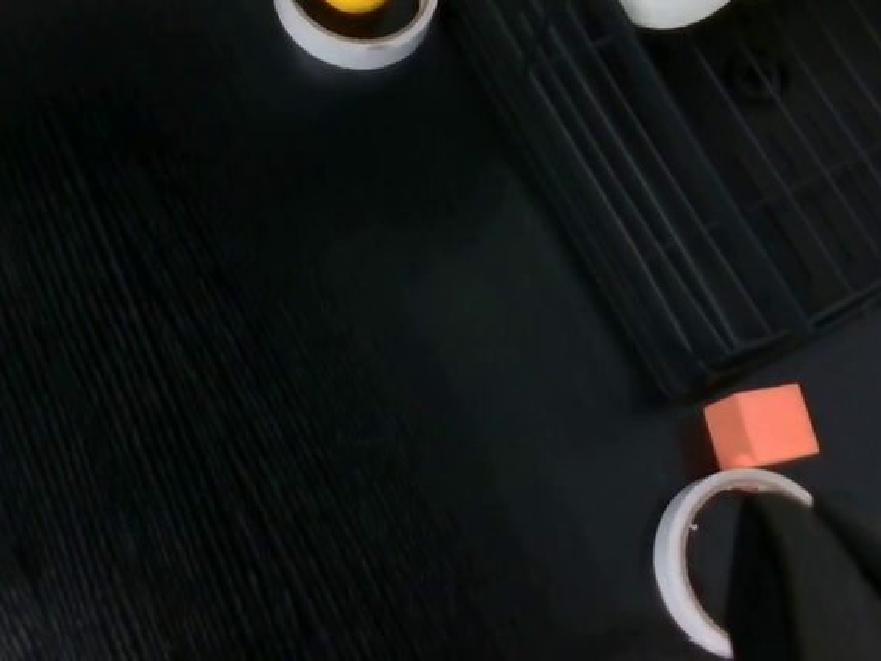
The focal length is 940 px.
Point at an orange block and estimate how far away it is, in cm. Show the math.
Position in the image: (763, 424)
Edges: (708, 440), (809, 415)
Span in the image = √((809 - 708)² + (440 - 415)²) = 104 px
Real span ≈ 5.3 cm
Depth = focal length × real span / span in the image = 940 × 5.3 / 104 = 47.9 cm
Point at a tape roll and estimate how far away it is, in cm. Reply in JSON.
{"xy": [700, 558], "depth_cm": 49.4}
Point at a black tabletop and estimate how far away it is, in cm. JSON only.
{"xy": [214, 351], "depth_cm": 47.8}
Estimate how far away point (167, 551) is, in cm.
44.6
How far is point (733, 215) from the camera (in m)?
0.410
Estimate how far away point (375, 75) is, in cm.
54.2
